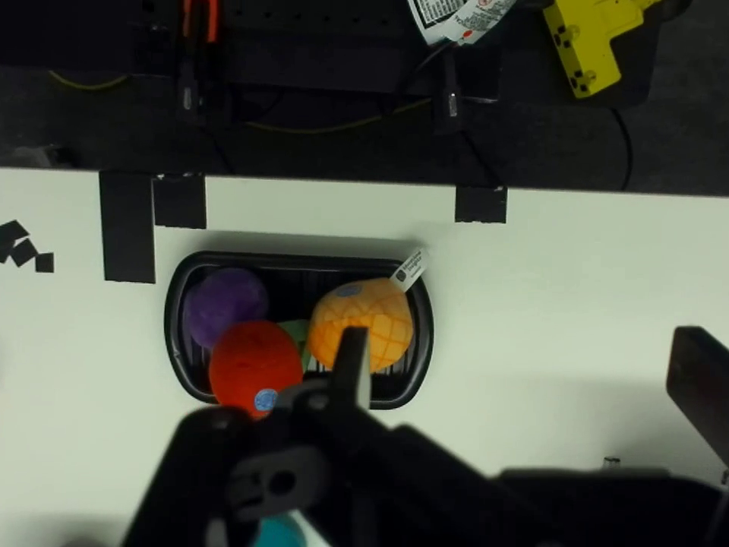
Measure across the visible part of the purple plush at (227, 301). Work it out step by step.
Real span ≈ 7.9 cm
Edge pixels: (186, 325), (260, 282)
Span in the image = √((260 − 186)² + (325 − 282)²) = 86 px
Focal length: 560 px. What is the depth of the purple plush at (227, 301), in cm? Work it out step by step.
Distance = focal length × real span ÷ span in the image = 560 × 7.9 ÷ 86 = 51.4 cm
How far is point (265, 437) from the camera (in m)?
0.112
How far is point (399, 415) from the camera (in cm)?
59.0
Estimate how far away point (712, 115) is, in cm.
129.7
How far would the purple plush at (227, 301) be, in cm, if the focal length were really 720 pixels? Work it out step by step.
Distance = focal length × real span ÷ span in the image = 720 × 7.9 ÷ 86 = 66.1 cm
